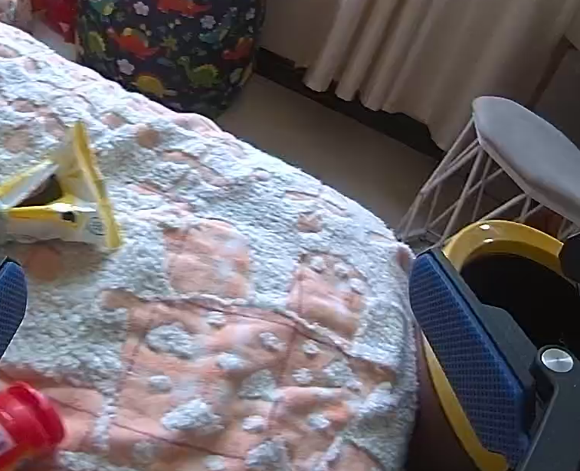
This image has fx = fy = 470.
Query: So how far away from us is the point at column 342, row 299 in this picture?
A. 60.5 centimeters B. 29.5 centimeters C. 42.3 centimeters D. 86.6 centimeters
Result: B
Query: What is the Euclidean distance between the point at column 422, row 23 and the point at column 342, row 299?
A. 113.3 centimeters B. 215.5 centimeters C. 59.5 centimeters D. 409.9 centimeters
Result: A
Query: Depth-wise, which is further back, the point at column 250, row 337 or the point at column 422, row 23?
A. the point at column 422, row 23 B. the point at column 250, row 337
Result: A
Query: camera to the point at column 88, row 224 distance pls
A. 12.3 centimeters B. 23.0 centimeters C. 42.8 centimeters
Result: B
Query: is the point at column 468, row 70 closer than 300 centimeters to the camera
A. Yes B. No
Result: A
Query: Which is the far one, the point at column 261, row 456 or the point at column 185, row 76?
A. the point at column 261, row 456 B. the point at column 185, row 76
Result: B
Query: What's the spatial distance between the point at column 88, row 224 and the point at column 185, row 76?
A. 139.1 centimeters B. 98.0 centimeters
Result: B
Query: The point at column 250, row 337 to the point at column 468, row 70, how far?
A. 272.4 centimeters B. 126.6 centimeters
Result: B
